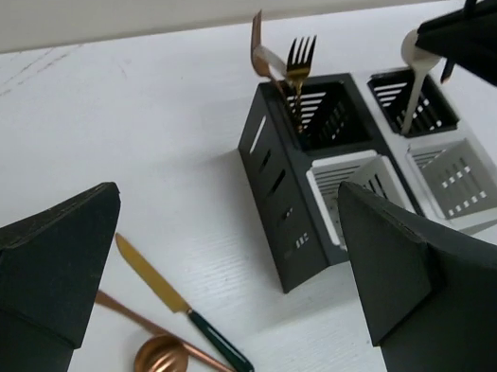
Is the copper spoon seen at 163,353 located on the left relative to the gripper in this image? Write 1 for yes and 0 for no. 1
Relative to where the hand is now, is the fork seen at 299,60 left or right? Going by the photo, right.
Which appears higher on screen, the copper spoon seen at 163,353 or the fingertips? The fingertips are higher in the image.
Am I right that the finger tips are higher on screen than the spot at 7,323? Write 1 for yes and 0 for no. 1.
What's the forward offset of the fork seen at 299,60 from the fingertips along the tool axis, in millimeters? Still 194 millimeters.
